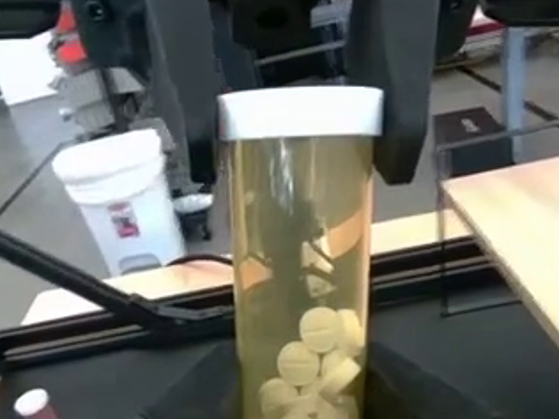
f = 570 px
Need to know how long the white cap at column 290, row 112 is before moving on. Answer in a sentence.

The longest measurement of the white cap at column 290, row 112 is around 2.3 cm.

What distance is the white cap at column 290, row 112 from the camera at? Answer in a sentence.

The z-distance from the camera to the white cap at column 290, row 112 is 7.9 cm.

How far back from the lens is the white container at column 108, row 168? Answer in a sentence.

The distance between the lens and the white container at column 108, row 168 is 232.1 cm.

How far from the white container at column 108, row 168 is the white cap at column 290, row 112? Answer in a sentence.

The straight-line distance between the white cap at column 290, row 112 and the white container at column 108, row 168 is 233.7 cm.

